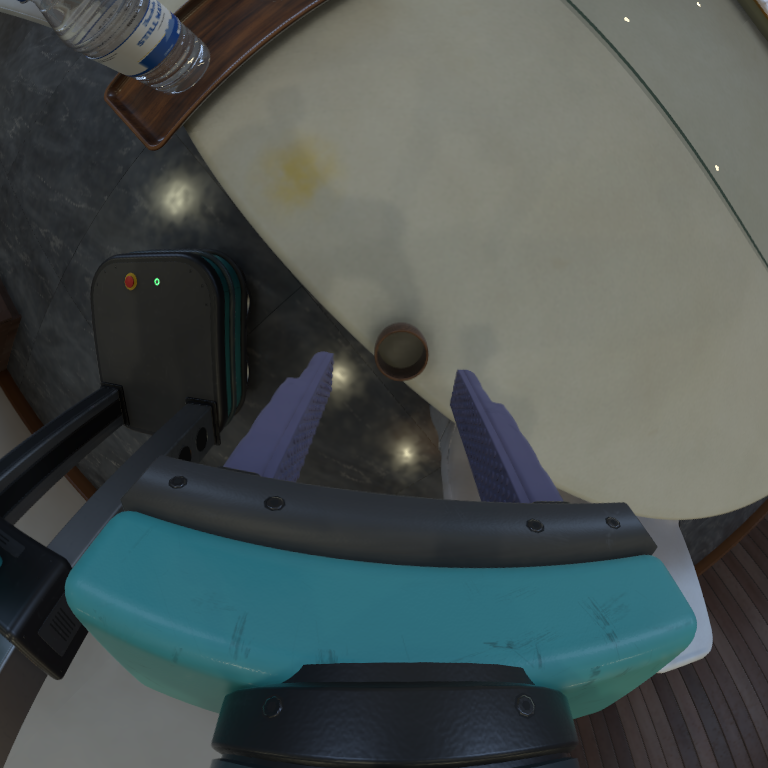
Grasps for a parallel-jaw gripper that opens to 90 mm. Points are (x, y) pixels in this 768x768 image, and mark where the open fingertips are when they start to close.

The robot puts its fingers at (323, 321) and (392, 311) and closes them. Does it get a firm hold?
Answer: No

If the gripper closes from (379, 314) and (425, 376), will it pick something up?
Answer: Yes

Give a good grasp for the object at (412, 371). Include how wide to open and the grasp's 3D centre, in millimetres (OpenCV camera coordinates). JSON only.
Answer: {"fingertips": [[363, 351], [438, 344]], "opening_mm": 66, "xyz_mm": [15, -31, 305]}

